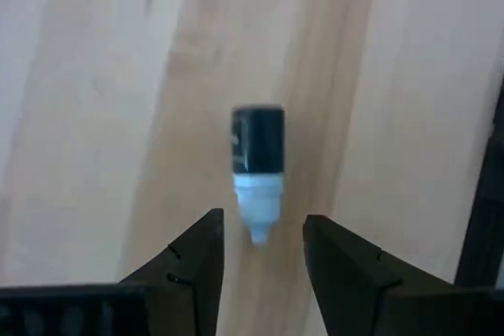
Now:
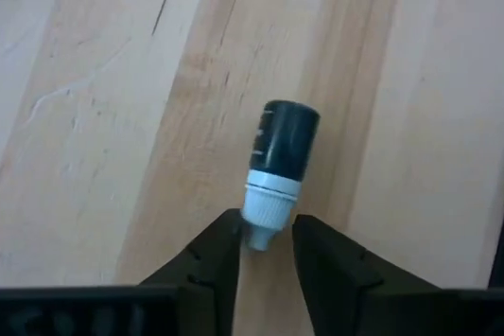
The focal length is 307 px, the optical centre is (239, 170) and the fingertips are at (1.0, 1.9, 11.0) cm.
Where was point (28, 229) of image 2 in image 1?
[40, 203]
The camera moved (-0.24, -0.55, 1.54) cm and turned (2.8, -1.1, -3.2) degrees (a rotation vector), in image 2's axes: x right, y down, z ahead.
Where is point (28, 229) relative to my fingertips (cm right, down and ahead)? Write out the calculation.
In image 1: (40, 203)
Lens distortion: small
With the camera's turn undone = (40, 203) rotated by (-2.8, 1.1, 3.2) degrees = (45, 207)
Parallax in y = 207 - 229 = -22 px
Pixels from centre = 207 - 170 = 37 px
Depth = (focal length · move down - pixels from centre · move ahead) / parallax = (307 · (-0.55) - 37 · 1.54) / (-22) = (-168.85 - 56.98) / (-22) = -225.83 / (-22) = 10.3 cm
Right of the camera = (x - centre x) · depth / focal length = (28 - 239) · 10.3 / 307 = -7.1 cm
Down from the camera = (y - centre y) · depth / focal length = (229 - 170) · 10.3 / 307 = 2.0 cm
Offset = (right, down, depth) - fingertips = (-7.1, 2.0, 10.3) - (1.0, 1.9, 11.0) = (-8.1, 0.1, -0.7) cm
Would the fingertips close on that exact spot? no
